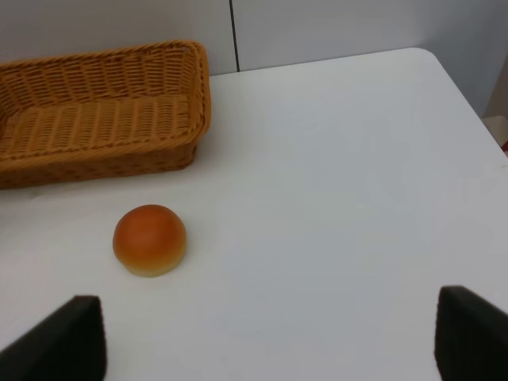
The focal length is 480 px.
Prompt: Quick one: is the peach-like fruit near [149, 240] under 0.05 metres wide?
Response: no

